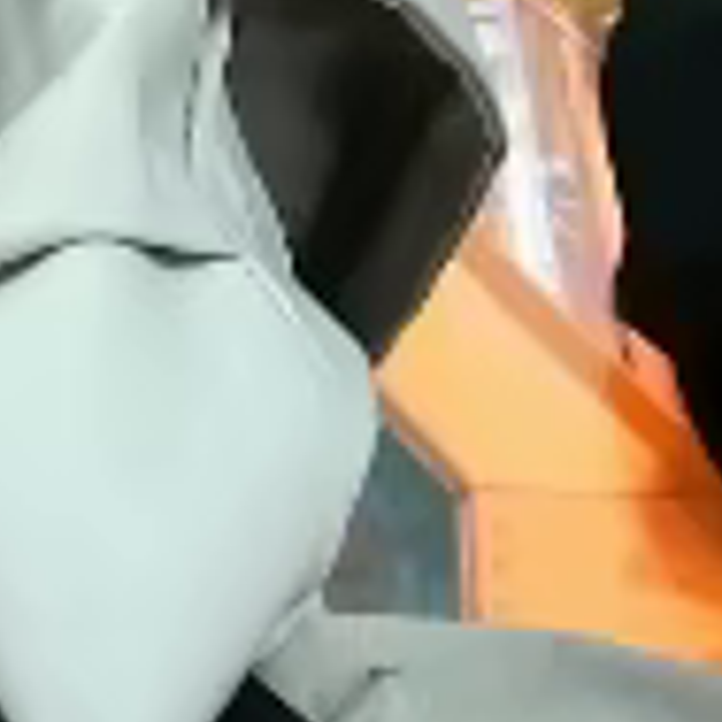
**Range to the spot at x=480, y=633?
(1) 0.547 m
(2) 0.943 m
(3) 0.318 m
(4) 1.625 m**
1

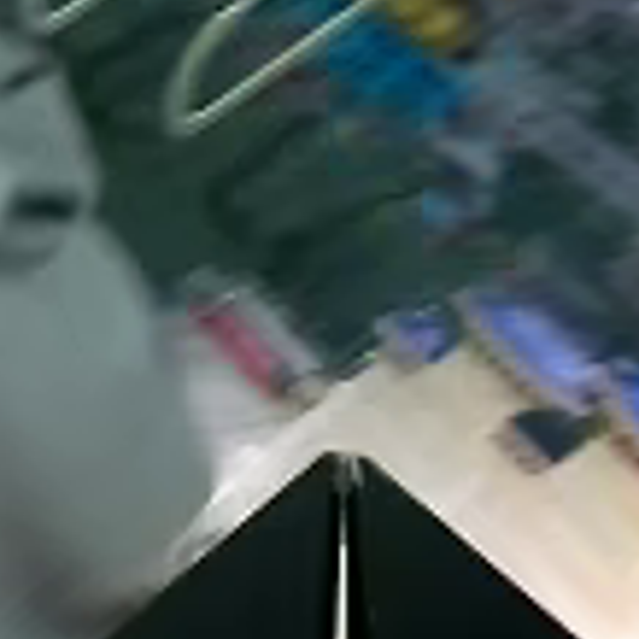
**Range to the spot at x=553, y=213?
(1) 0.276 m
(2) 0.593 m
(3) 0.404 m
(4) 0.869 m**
2

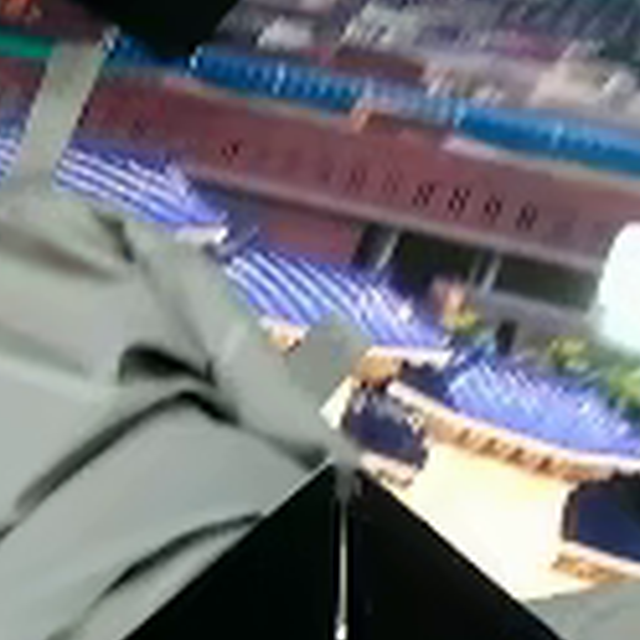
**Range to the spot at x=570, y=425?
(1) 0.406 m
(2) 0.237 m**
1

